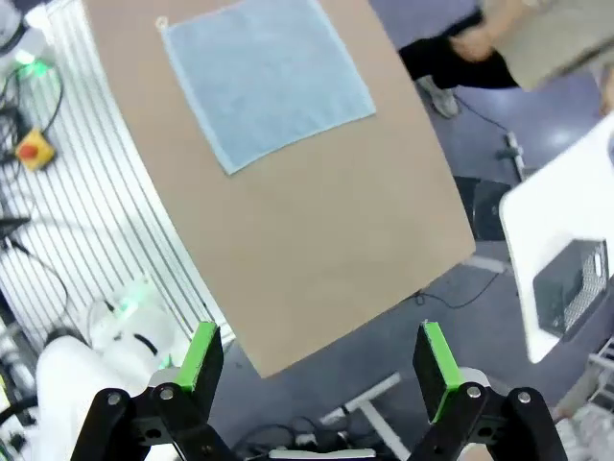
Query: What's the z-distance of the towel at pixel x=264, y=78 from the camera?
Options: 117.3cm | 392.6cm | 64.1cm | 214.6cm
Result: 64.1cm
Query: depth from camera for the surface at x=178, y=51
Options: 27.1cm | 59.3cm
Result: 59.3cm
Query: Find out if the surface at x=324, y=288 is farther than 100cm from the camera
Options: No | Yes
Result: No
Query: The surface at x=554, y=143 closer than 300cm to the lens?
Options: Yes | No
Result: Yes
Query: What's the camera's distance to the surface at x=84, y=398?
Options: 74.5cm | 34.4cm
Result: 34.4cm
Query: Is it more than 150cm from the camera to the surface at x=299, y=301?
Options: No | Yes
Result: No
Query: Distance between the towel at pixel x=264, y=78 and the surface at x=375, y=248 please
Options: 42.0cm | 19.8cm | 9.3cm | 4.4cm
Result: 42.0cm
